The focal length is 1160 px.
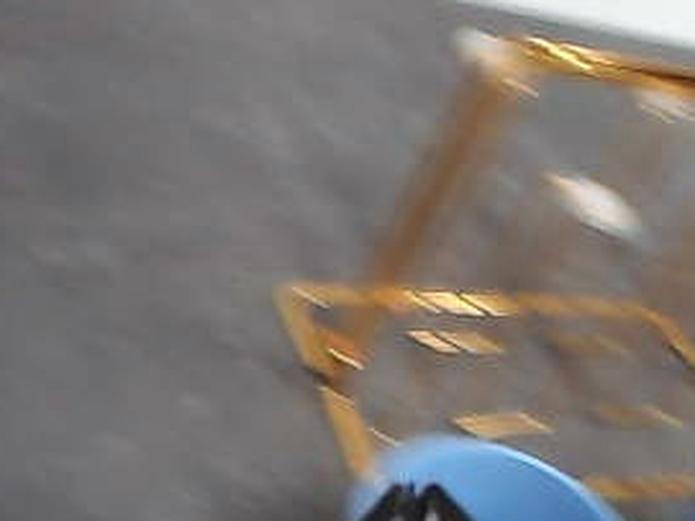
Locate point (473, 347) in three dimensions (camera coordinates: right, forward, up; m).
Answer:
(0.060, 0.548, -0.041)

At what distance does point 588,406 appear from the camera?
54.5cm

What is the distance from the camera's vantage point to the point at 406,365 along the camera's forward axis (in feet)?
1.700

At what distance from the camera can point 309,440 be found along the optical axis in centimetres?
45.7

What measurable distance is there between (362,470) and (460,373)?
0.093m

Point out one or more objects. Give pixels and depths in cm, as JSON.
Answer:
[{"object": "rack", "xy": [601, 286], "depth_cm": 63.8}]

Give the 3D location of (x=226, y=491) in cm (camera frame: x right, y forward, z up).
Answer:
(-4.3, 42.2, -8.4)

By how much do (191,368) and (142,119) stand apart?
176 millimetres

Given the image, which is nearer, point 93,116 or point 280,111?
point 93,116

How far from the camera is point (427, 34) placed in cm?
81.9

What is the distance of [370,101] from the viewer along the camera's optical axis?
27.84 inches

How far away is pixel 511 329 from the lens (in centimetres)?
57.2

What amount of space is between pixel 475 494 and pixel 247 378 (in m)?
0.167

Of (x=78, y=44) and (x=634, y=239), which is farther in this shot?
(x=634, y=239)

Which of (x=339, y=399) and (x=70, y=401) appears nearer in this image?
(x=70, y=401)

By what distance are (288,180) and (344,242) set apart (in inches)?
1.98

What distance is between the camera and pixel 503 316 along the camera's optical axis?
0.578 m

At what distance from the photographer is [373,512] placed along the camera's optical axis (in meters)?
0.123
